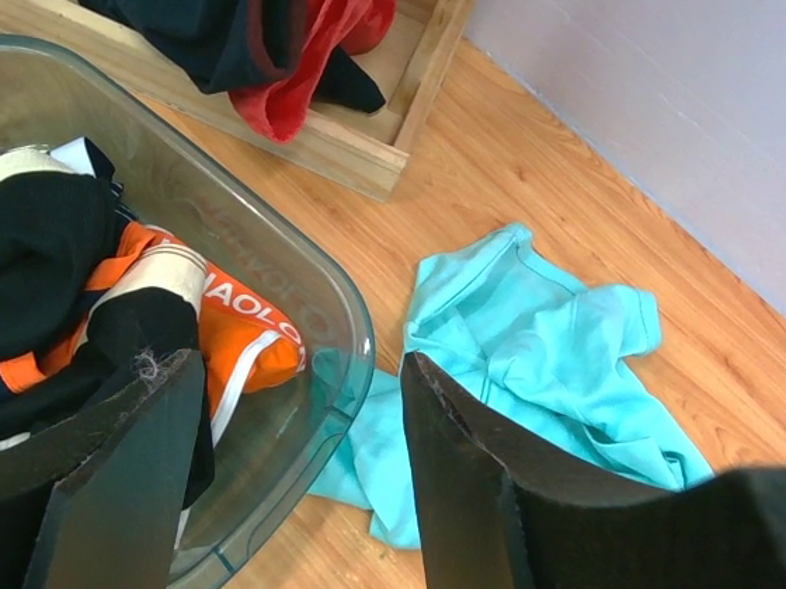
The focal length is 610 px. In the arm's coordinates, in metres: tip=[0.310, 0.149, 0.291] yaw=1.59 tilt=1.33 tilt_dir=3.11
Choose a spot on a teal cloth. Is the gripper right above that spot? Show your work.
Teal cloth: pixel (531, 337)
Where the gripper would land: (227, 502)
Error right in the image ≈ 0.208 m
Error up in the image ≈ 0.114 m
Image right, in the arm's axes = (cos(yaw), sin(yaw)) = (cos(1.59), sin(1.59)) = (-0.019, 1.000)
Image up, in the arm's axes = (-sin(yaw), cos(yaw)) = (-1.000, -0.019)
Move = error right × image right + error up × image up = 0.208 × (-0.019, 1.000) + 0.114 × (-1.000, -0.019) = (-0.118, 0.206) m
Goal = tip + move = (0.310, 0.149) + (-0.118, 0.206) = (0.192, 0.355) m
Length of the move = √((-0.118)² + 0.206²) = 0.237 m
Lined up (within 0.02 m)? 0.237 ≥ 0.02, so no
